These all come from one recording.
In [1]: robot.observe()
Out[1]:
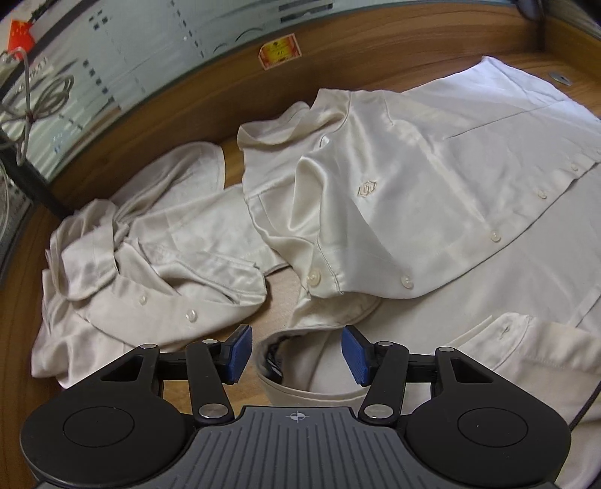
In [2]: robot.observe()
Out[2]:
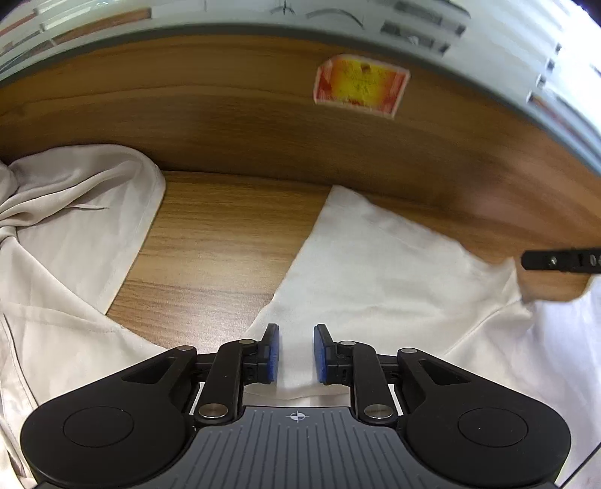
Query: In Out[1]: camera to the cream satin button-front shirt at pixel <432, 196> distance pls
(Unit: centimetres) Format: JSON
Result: {"estimate_cm": 23.7}
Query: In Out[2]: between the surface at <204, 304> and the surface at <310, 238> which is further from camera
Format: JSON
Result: {"estimate": "surface at <310, 238>"}
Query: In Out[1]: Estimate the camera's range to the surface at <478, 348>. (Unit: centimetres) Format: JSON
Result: {"estimate_cm": 15.6}
